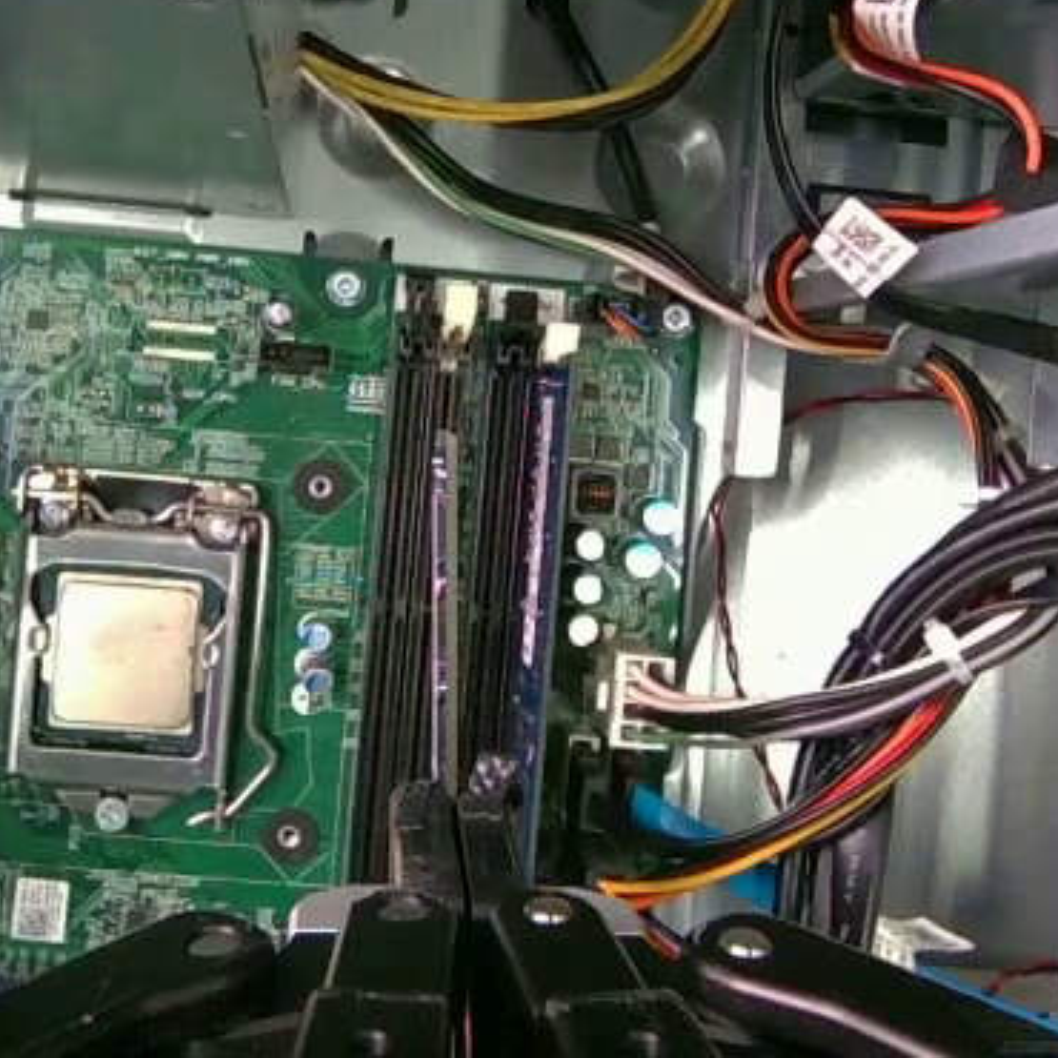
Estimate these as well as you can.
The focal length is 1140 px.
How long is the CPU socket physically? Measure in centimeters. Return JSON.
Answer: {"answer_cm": 6.7}
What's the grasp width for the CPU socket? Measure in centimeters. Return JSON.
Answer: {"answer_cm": 4.6}
